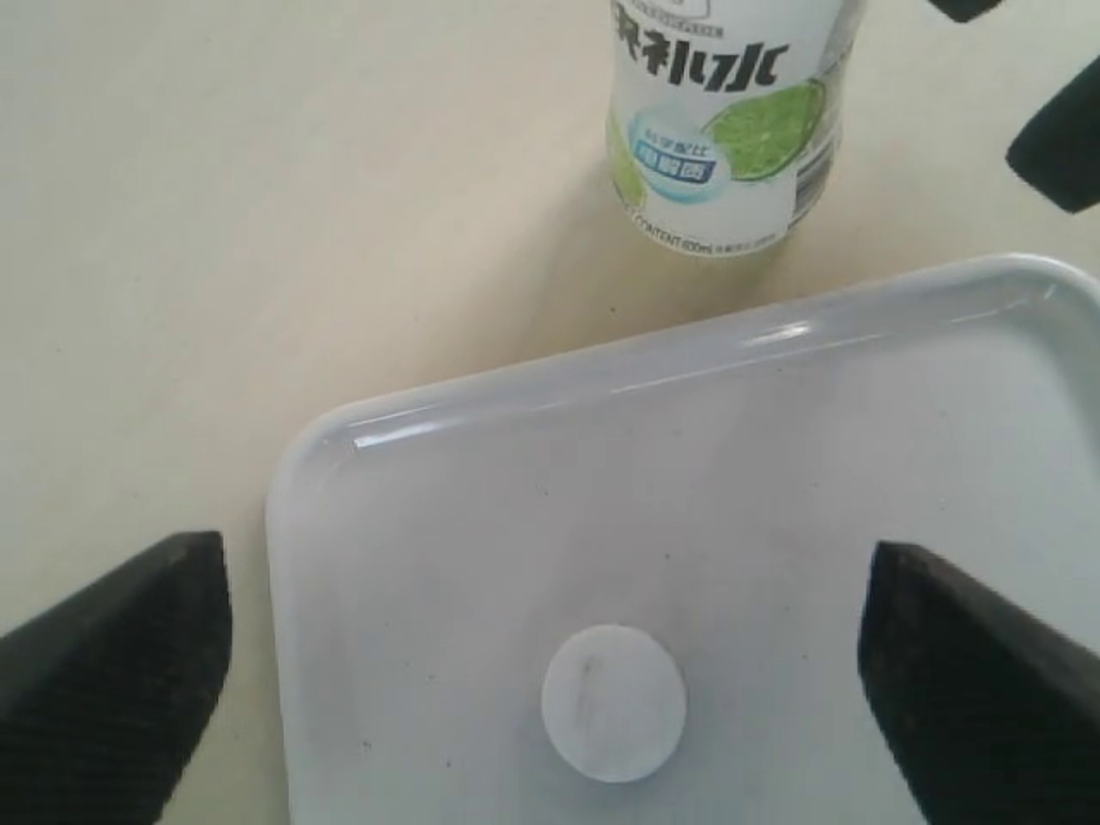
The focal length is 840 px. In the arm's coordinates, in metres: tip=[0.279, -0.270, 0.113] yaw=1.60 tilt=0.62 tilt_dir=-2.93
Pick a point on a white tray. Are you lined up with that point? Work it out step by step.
White tray: pixel (693, 485)
Going straight down, the gripper lands at: (609, 596)
Gap right in the picture ≈ 0.026 m
Gap up in the picture ≈ 0.032 m
Picture right, in the arm's axes = (cos(yaw), sin(yaw)) = (cos(1.60), sin(1.60)) = (-0.029, 1.000)
Picture up, in the arm's axes = (-sin(yaw), cos(yaw)) = (-1.000, -0.029)
Move = gap right · picture right + gap up · picture up = 0.026 · (-0.029, 1.000) + 0.032 · (-1.000, -0.029) = (-0.033, 0.025) m
Goal = tip + move = (0.279, -0.270) + (-0.033, 0.025) = (0.246, -0.245) m
Distance to move = √((-0.033)² + 0.025²) = 0.041 m
Lined up (within 0.02 m)? 0.041 ≥ 0.02, so no
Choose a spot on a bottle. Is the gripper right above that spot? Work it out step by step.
Bottle: pixel (724, 119)
Going straight down, the gripper lands at: (609, 596)
Gap right in the picture ≈ 0.032 m
Gap up in the picture ≈ 0.105 m
Picture right, in the arm's axes = (cos(yaw), sin(yaw)) = (cos(1.60), sin(1.60)) = (-0.029, 1.000)
Picture up, in the arm's axes = (-sin(yaw), cos(yaw)) = (-1.000, -0.029)
Move = gap right · picture right + gap up · picture up = 0.032 · (-0.029, 1.000) + 0.105 · (-1.000, -0.029) = (-0.106, 0.029) m
Goal = tip + move = (0.279, -0.270) + (-0.106, 0.029) = (0.173, -0.241) m
Distance to move = √((-0.106)² + 0.029²) = 0.110 m
Lined up (within 0.02 m)? 0.110 ≥ 0.02, so no
